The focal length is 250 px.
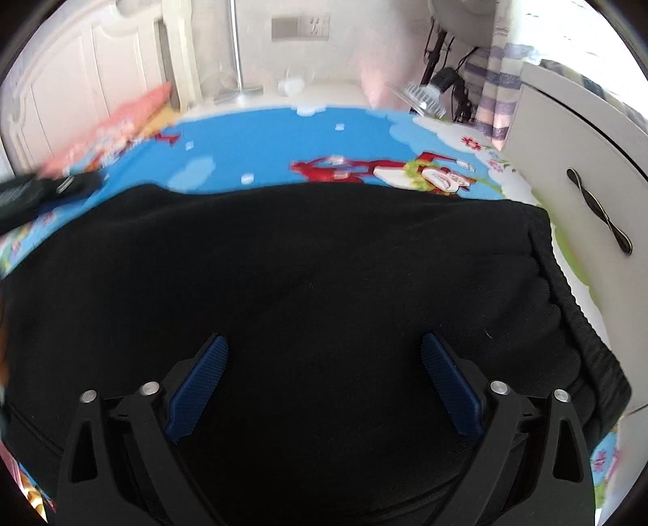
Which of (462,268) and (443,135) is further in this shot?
(443,135)

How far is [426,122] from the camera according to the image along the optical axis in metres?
0.331

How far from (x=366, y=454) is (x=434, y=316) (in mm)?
69

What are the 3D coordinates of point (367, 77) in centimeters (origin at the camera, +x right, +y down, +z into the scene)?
(13.6, -61.1, 62.3)

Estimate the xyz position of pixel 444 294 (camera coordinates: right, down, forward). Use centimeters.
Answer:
(5.8, 1.3, 11.2)

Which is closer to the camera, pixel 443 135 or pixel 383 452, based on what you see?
pixel 383 452

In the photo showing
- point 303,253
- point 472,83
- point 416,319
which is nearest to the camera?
point 416,319

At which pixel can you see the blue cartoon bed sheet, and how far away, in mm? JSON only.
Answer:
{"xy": [284, 134], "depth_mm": 281}

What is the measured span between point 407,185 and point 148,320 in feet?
0.747

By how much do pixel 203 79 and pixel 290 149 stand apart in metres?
0.712

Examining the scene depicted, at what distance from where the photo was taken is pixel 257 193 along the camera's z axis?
0.512 ft

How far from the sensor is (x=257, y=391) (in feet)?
0.315

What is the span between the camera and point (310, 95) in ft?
1.685

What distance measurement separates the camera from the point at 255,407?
0.092 metres

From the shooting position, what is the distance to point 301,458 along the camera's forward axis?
0.262 ft

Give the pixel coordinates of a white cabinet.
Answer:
(587,182)

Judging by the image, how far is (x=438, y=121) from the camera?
1.130 feet

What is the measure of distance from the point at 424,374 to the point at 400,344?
0.018m

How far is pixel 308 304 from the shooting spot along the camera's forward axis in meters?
0.115
